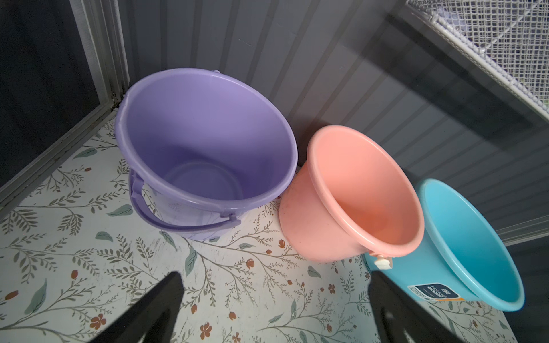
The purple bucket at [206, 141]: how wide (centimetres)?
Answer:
Looks like 19.9 centimetres.
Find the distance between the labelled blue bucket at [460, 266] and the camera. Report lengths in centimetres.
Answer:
28.0 centimetres.
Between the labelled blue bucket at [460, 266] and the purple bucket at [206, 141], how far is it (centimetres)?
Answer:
44.4 centimetres or so.
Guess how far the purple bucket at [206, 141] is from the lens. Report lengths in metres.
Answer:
0.359 metres or so.
